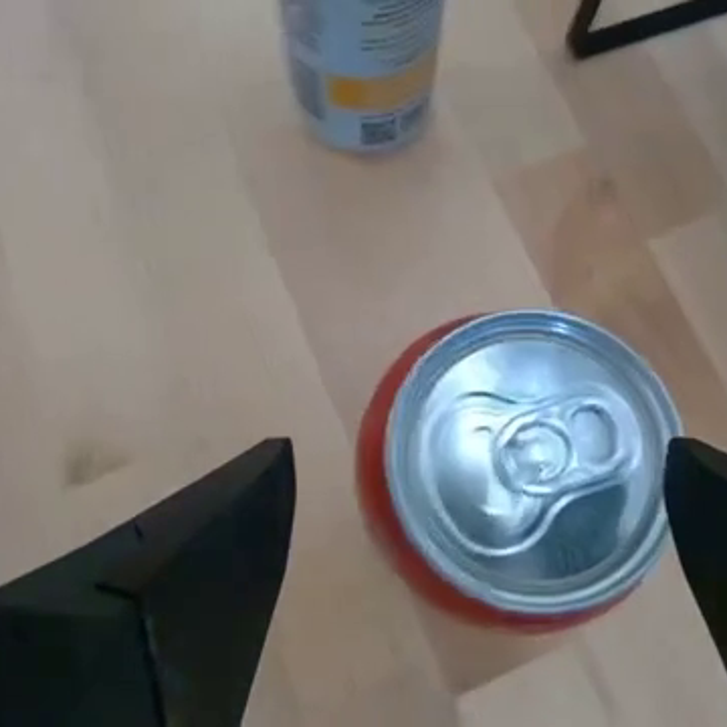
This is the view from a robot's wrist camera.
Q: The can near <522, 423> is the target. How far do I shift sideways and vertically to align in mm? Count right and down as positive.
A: +8, -3
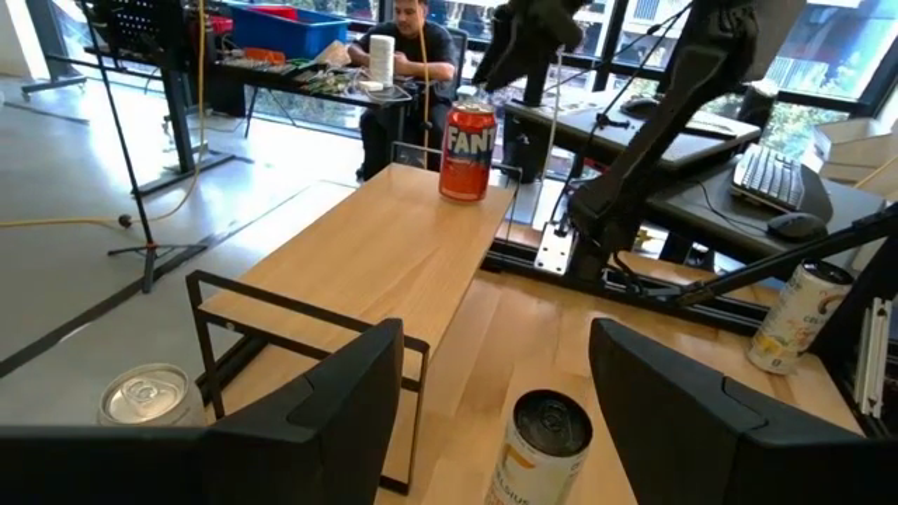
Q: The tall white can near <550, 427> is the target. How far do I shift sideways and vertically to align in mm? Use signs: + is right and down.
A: +55, +155
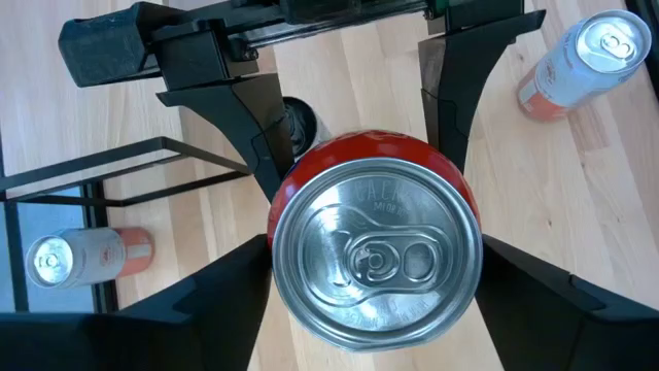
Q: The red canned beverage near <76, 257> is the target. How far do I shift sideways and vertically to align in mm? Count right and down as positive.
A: -277, +128
